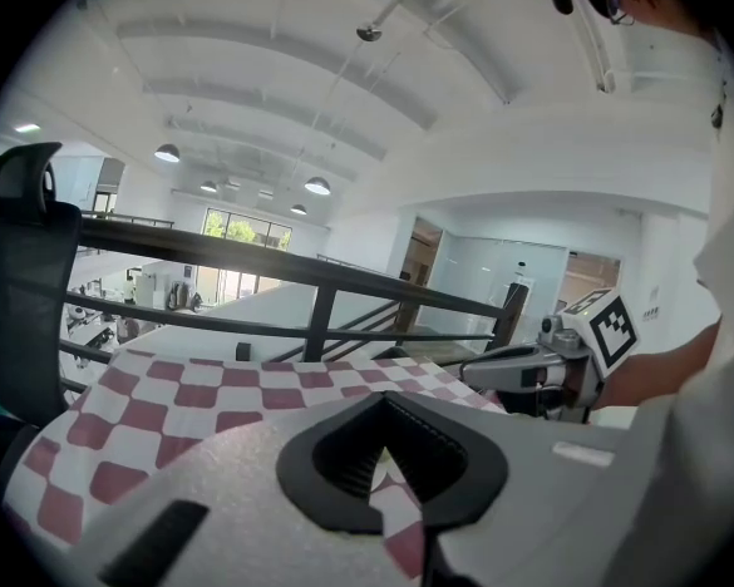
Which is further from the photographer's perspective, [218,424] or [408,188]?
[408,188]

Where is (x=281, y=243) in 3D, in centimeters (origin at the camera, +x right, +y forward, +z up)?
(-278.9, 589.8, 163.2)

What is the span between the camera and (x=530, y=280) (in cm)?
281.6

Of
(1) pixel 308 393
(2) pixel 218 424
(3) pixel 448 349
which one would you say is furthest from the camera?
(3) pixel 448 349

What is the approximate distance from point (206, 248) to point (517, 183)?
2443 millimetres

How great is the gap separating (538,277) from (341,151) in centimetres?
494.8

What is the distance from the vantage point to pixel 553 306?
7.822ft

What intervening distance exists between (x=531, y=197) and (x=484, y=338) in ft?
5.25

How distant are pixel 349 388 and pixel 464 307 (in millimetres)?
805

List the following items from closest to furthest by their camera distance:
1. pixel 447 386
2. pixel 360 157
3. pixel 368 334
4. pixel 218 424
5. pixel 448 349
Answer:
pixel 218 424, pixel 447 386, pixel 368 334, pixel 448 349, pixel 360 157

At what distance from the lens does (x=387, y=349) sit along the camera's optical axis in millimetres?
2609

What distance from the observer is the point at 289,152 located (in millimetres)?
4064

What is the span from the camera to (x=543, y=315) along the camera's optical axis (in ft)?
8.27

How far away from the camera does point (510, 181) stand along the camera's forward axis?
60.99 inches

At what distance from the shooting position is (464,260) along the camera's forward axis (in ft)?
13.42

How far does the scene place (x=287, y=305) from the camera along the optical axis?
187.8cm

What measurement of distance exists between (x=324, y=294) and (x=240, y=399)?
1.212 ft

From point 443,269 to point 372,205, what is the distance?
229.1cm

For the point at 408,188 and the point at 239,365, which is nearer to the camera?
the point at 239,365

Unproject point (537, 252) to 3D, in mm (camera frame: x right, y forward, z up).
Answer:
(3124, 2729, 798)

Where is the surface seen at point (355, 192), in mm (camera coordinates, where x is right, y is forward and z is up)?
(-334, 4984, 2819)

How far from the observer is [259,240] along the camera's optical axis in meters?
5.60

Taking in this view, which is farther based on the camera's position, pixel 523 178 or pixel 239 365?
pixel 523 178
